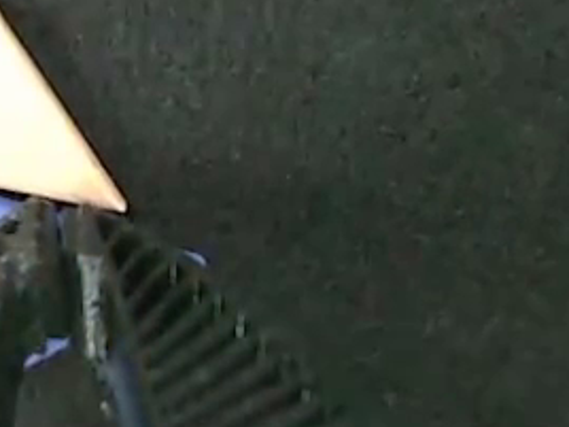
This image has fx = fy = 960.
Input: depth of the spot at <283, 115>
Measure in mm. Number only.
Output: 135
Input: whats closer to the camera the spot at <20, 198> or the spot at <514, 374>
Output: spot at <20, 198>
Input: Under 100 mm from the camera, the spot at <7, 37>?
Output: No
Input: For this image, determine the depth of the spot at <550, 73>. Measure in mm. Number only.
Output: 139
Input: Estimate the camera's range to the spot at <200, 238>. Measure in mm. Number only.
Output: 137
